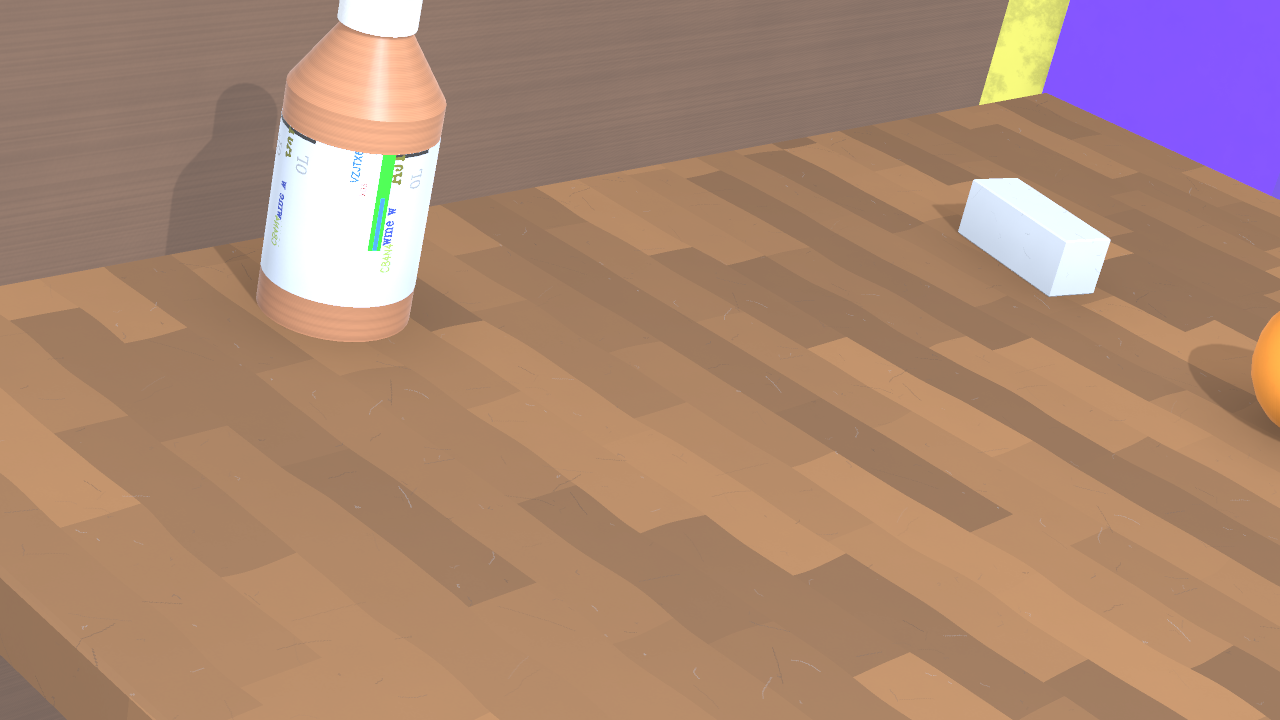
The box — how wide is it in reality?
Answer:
3.8 centimeters
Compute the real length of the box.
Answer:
7.6 centimeters
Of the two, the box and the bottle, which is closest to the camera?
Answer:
the bottle
